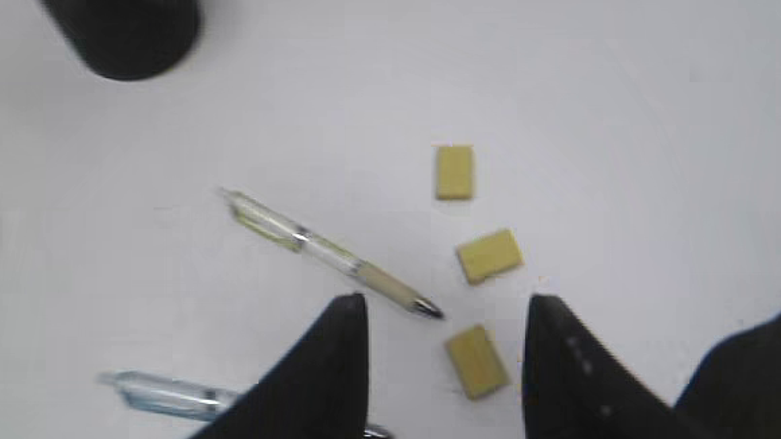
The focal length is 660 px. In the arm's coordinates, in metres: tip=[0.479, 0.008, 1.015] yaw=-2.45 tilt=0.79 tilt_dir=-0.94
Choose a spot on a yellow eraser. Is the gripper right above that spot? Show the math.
Yellow eraser: at (471, 350)
Going straight down, the gripper lands at: (406, 424)
Error right in the picture ≈ 0.034 m
Error up in the picture ≈ 0.036 m
Picture right, in the arm's axes = (cos(yaw), sin(yaw)) = (cos(-2.45), sin(-2.45)) = (-0.770, -0.638)
Picture up, in the arm's axes = (-sin(yaw), cos(yaw)) = (0.638, -0.770)
Move = error right * picture right + error up * picture up = 0.034 * (-0.770, -0.638) + 0.036 * (0.638, -0.770) = (-0.003, -0.049) m
Goal = tip + move = (0.479, 0.008) + (-0.003, -0.049) = (0.476, -0.041) m
Length of the move = sqrt((-0.003)^2 + (-0.049)^2) = 0.049 m
Lined up (within 0.02 m)? 0.049 >= 0.02, so no
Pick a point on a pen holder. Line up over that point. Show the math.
Pen holder: at (124, 8)
Going straight down, the gripper lands at: (406, 424)
Error right in the picture ≈ -0.158 m
Error up in the picture ≈ 0.203 m
Picture right, in the arm's axes = (cos(yaw), sin(yaw)) = (cos(-2.45), sin(-2.45)) = (-0.770, -0.638)
Picture up, in the arm's axes = (-sin(yaw), cos(yaw)) = (0.638, -0.770)
Move = error right * picture right + error up * picture up = -0.158 * (-0.770, -0.638) + 0.203 * (0.638, -0.770) = (0.251, -0.056) m
Goal = tip + move = (0.479, 0.008) + (0.251, -0.056) = (0.730, -0.048) m
Length of the move = sqrt(0.251^2 + (-0.056)^2) = 0.257 m
Lined up before moving (within 0.02 m)? 0.257 >= 0.02, so no
